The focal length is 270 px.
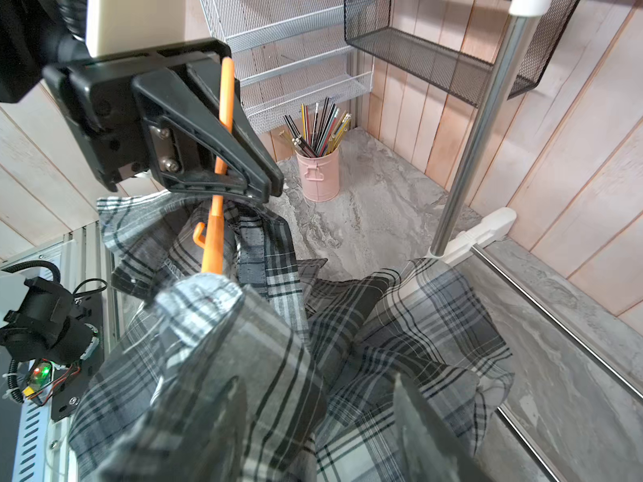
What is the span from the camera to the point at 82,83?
0.121 meters

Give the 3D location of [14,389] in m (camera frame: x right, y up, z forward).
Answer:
(-0.492, -0.222, 0.432)

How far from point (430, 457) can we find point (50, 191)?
2.673 feet

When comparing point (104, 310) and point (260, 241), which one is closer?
point (260, 241)

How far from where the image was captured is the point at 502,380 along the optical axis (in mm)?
263

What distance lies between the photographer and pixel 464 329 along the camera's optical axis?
0.959 ft

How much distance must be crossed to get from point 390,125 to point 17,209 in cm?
88.8

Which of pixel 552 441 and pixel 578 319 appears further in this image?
pixel 578 319

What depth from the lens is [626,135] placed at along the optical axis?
1.171 feet

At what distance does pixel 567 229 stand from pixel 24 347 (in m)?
0.841

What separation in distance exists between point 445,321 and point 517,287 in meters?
0.225

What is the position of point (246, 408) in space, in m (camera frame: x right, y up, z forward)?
(-0.023, -0.048, 0.084)

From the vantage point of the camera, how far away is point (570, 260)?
47.2 centimetres

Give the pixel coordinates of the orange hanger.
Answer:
(213, 239)

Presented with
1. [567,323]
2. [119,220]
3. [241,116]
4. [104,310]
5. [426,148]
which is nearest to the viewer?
[241,116]

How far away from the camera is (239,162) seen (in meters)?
0.138

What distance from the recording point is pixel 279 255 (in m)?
0.195

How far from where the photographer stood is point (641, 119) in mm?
341
